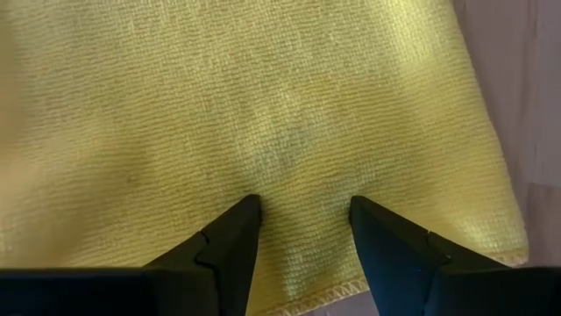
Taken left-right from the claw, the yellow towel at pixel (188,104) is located 4.5 cm left.
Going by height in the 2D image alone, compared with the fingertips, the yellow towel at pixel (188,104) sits higher.
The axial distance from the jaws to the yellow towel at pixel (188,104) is 0.9 cm.
